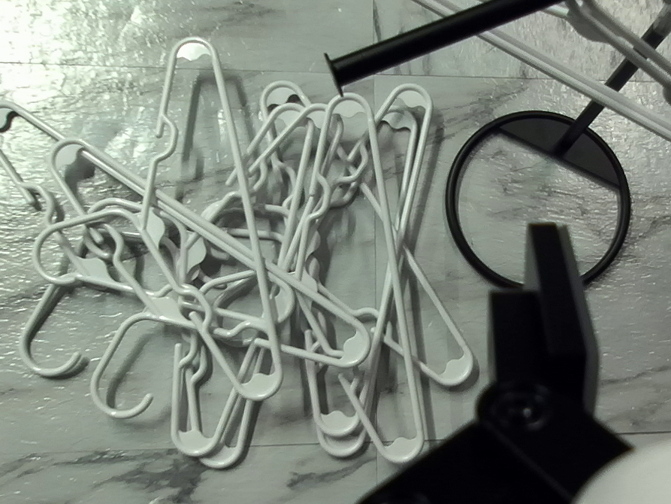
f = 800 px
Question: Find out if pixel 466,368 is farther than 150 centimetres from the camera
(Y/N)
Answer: N

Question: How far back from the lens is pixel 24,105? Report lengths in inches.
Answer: 27.0 inches

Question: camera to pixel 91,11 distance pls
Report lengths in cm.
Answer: 69.8 centimetres

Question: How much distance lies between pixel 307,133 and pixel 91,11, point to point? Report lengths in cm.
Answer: 20.5 centimetres

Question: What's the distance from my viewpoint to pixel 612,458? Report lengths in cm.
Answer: 8.4 centimetres

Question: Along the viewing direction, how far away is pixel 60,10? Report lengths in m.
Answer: 0.698 metres

